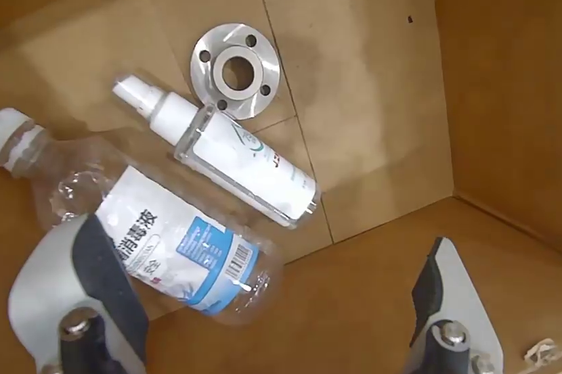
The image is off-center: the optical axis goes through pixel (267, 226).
Identify the round metal flange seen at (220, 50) and give its position relative to the camera as x, y, z in millimetres, using the axes x right, y forward, z up.

(-32, 195, 107)

